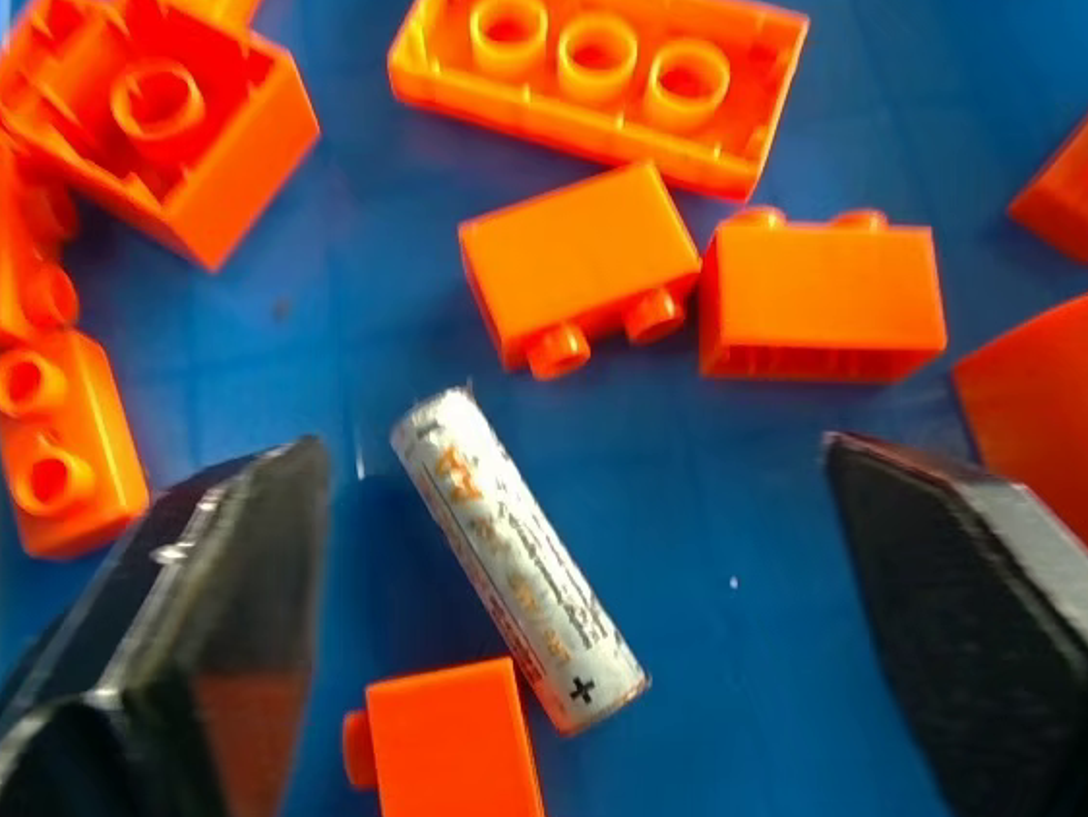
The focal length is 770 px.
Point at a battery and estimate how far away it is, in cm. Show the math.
Position in the image: (568, 647)
Opposite edges: (416, 406), (609, 714)
Size in the image = √((609 − 416)² + (714 − 406)²) = 363 px
Actual size ≈ 4.7 cm
Depth = focal length × actual size / size in the image = 770 × 4.7 / 363 = 10.0 cm
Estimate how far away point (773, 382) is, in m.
0.12
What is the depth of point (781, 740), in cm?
10.3
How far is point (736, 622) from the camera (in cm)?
10.8
